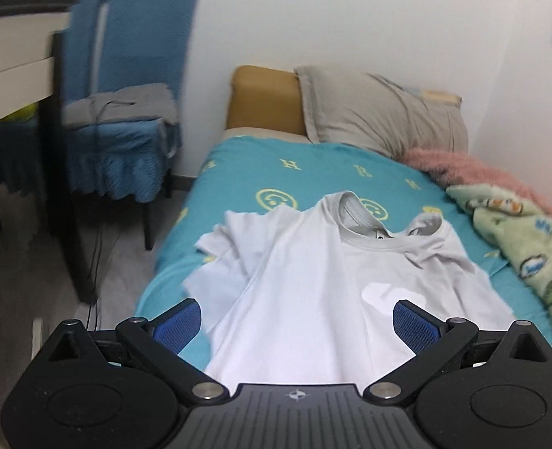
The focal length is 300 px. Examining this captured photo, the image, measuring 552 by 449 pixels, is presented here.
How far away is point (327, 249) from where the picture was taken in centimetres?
39.2

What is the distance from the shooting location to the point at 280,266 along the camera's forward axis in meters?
0.362

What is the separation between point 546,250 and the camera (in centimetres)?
47.7

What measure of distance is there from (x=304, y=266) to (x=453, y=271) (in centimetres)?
22.6

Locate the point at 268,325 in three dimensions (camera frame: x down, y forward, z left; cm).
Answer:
(9.8, 28.6, 0.8)

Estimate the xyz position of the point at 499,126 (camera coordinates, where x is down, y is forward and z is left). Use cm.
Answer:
(-44.2, 101.1, -96.9)

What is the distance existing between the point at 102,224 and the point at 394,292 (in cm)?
93.9

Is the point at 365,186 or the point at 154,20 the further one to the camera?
the point at 154,20

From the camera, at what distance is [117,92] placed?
773 millimetres

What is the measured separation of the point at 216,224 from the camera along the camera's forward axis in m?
0.428

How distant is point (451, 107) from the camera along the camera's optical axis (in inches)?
35.38

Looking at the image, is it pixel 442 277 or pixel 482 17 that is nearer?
pixel 442 277

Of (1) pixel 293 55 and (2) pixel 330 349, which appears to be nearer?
(2) pixel 330 349

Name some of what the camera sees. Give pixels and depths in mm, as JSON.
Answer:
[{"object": "teal smiley-print bed sheet", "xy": [250, 174], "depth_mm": 572}, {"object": "rumpled white cotton T-shirt", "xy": [315, 292], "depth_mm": 329}]

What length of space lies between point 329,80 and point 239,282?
0.737 meters

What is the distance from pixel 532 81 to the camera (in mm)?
789

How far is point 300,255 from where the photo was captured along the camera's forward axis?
0.379 m

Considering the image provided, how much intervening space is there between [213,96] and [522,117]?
123.6 centimetres
